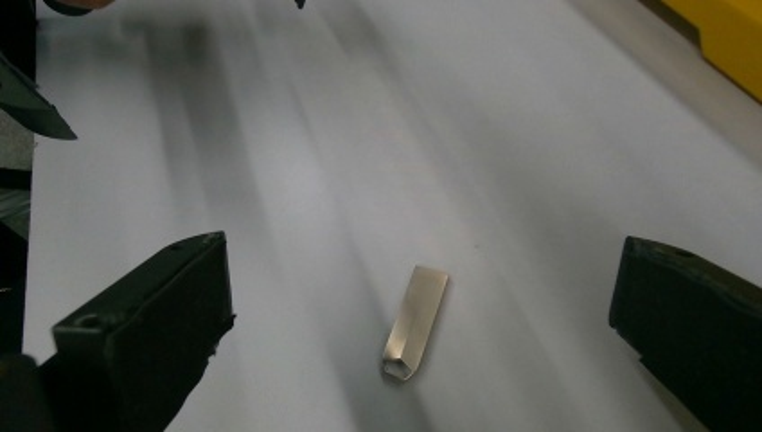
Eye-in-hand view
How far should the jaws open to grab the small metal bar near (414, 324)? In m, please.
0.011
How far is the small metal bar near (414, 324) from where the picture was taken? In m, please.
0.131
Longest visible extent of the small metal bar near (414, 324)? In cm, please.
3.8
